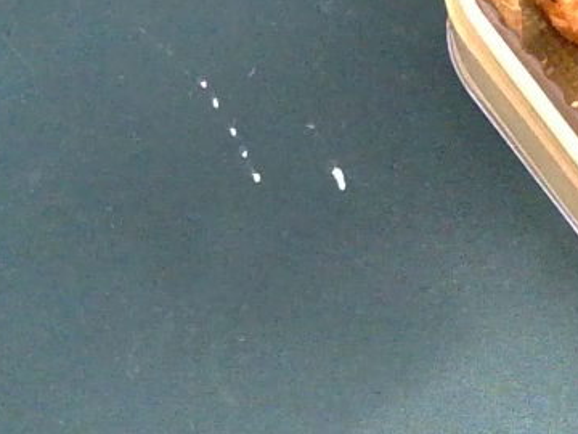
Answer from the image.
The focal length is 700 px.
The depth of the point at (328, 338) is 17 cm.
Taking depth into account, the point at (39, 156) and the point at (392, 237) are 9 cm apart.
A straight line from the point at (328, 338) to the point at (347, 139) would be 5 cm long.
A string stretched from the point at (291, 61) to the point at (390, 393) would measure 8 cm.
In this image, the depth of the point at (39, 156) is roughly 18 cm.
